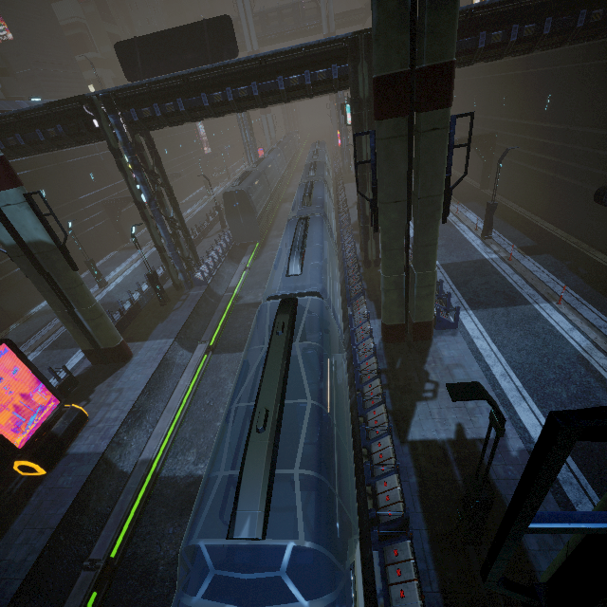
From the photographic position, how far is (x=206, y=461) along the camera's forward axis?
12.0m

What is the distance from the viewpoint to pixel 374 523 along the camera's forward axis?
7898 mm

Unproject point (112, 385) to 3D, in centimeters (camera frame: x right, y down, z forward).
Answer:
(-949, 407, 1507)

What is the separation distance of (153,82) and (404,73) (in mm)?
14076

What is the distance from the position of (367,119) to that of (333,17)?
180ft

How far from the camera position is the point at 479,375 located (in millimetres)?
11930

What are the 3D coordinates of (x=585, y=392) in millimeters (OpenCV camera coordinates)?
(9856, 3098, 10602)

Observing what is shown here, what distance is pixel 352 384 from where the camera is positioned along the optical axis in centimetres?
1297

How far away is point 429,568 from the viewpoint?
24.6 ft

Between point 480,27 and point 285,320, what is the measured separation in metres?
16.0

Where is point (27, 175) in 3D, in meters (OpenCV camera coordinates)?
(-22.53, -10.43, 24.81)

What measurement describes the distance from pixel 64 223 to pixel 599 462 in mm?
37644

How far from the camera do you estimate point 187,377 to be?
15.2 metres

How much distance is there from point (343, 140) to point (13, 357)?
43.2 m

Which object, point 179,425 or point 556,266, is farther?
point 556,266

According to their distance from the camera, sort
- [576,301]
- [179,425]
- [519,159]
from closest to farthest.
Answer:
[179,425], [576,301], [519,159]

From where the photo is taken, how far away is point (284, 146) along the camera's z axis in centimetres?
5209

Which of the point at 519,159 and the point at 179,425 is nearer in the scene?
the point at 179,425

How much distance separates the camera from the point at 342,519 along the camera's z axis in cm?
688

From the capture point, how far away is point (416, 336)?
13.7 m

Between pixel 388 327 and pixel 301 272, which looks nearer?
pixel 301 272

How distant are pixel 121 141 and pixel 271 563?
20328 mm

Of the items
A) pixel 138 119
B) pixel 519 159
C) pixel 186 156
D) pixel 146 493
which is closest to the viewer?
pixel 146 493
